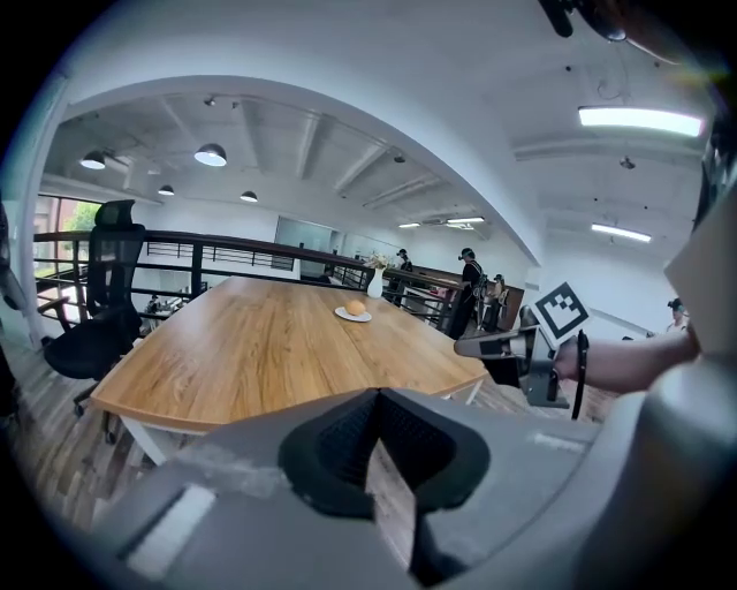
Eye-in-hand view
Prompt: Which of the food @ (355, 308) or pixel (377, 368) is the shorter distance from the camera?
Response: That would be pixel (377, 368).

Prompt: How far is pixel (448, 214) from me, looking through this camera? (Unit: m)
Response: 4.564 metres.

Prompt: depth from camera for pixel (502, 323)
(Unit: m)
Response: Close to 4.087 metres.

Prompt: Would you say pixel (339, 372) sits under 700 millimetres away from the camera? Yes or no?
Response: Yes

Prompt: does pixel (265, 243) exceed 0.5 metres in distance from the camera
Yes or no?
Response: Yes

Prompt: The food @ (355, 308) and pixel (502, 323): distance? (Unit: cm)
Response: I get 505.7 centimetres.

